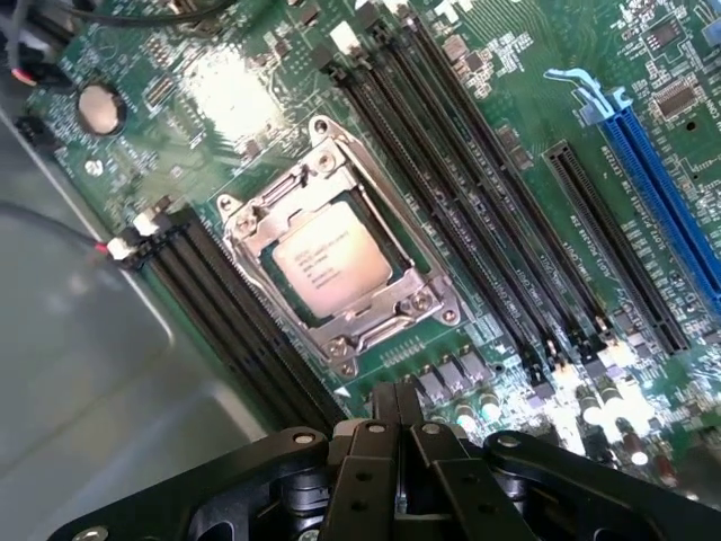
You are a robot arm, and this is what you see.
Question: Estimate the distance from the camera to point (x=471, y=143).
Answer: about 6.5 inches

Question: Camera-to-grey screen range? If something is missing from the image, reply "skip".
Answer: skip

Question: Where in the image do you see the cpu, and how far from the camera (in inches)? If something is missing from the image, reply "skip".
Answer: (x=329, y=257), 7.4 inches

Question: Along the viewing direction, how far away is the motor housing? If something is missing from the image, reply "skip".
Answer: skip

